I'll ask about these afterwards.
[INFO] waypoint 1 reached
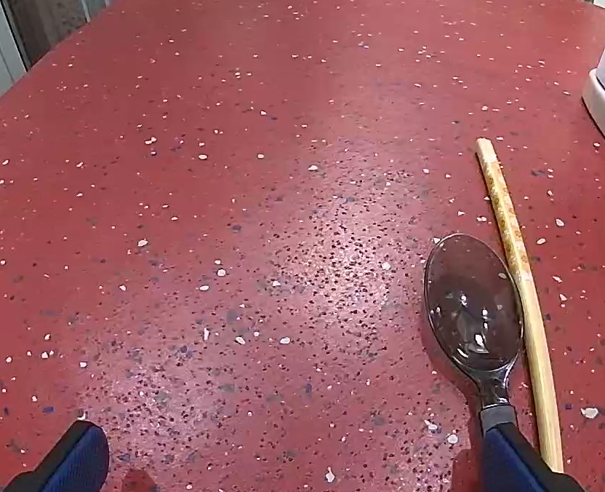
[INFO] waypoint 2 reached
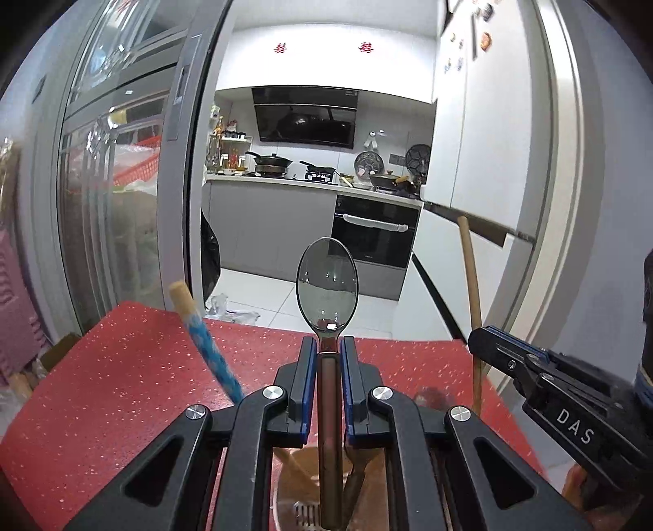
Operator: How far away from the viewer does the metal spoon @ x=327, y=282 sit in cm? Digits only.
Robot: 13
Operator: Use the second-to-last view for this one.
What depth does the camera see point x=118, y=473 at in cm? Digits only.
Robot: 11
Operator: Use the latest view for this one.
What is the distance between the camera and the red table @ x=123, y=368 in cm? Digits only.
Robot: 27
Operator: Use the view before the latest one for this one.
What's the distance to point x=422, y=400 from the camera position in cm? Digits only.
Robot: 13
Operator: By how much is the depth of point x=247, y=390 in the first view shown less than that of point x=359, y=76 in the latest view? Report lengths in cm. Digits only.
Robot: 131
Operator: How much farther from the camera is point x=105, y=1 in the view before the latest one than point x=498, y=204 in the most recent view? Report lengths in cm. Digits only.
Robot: 18
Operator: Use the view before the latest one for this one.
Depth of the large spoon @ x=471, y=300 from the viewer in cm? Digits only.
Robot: 14
